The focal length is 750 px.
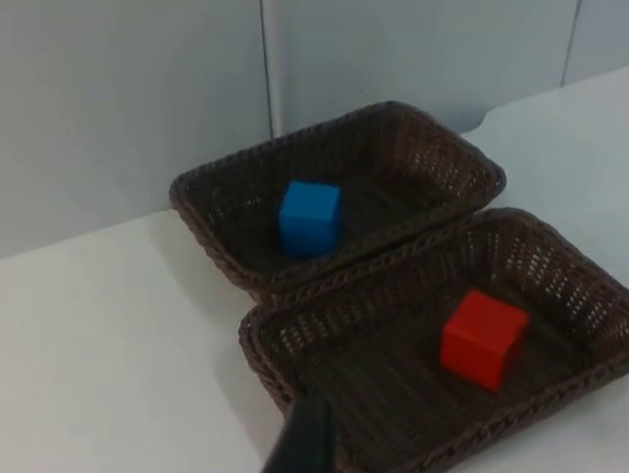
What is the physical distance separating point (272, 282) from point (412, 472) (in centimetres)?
19.7

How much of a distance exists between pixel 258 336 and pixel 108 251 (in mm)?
252

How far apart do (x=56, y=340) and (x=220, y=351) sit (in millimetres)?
151

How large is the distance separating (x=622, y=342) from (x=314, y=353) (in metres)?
0.243

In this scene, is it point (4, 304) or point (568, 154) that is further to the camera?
point (568, 154)

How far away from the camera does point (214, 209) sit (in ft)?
2.493

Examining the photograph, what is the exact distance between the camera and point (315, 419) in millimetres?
105

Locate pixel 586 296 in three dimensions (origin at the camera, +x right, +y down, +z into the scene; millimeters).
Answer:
(226, 50, 634)

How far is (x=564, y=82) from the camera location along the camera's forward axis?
3.217 feet

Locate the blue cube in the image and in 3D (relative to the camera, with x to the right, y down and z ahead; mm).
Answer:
(309, 218), at (-4, -17, 686)

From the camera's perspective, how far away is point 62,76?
67.4cm

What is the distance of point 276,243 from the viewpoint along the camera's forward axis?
0.741 metres

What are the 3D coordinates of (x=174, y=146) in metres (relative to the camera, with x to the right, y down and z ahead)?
(-0.145, -0.093, 0.770)

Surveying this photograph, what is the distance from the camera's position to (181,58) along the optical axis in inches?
28.22

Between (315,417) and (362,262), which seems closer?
(315,417)

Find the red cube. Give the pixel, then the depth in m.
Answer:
[485,337], 0.579 m

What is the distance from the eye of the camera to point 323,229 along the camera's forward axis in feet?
2.266

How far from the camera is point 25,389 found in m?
0.631
